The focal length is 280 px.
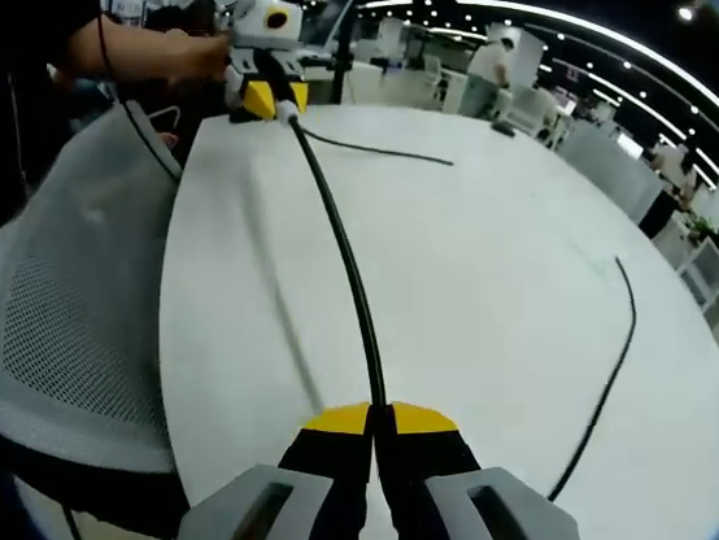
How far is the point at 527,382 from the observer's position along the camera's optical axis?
0.196 meters

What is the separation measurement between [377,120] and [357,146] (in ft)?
0.749

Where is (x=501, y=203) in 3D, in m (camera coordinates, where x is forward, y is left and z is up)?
(0.408, -0.238, 0.113)

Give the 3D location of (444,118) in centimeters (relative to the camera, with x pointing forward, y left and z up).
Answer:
(74.8, -26.6, 48.2)

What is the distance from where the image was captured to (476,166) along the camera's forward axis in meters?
0.501

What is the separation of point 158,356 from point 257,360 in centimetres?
8.8

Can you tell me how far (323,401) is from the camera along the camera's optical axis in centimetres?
17.2

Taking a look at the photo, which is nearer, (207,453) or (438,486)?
(438,486)

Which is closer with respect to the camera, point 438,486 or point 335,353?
point 438,486

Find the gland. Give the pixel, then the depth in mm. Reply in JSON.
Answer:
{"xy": [290, 112], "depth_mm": 206}

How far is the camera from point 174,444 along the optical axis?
12.6cm

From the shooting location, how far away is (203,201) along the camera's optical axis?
0.992 ft

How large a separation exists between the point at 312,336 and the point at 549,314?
0.255m

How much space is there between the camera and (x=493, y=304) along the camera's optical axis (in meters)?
0.253

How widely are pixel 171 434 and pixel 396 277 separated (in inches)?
9.24

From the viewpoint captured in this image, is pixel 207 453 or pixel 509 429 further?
pixel 509 429

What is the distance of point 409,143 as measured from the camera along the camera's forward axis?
1.697 ft

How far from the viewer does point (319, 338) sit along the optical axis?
0.673 ft

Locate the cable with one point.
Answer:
(347, 261)
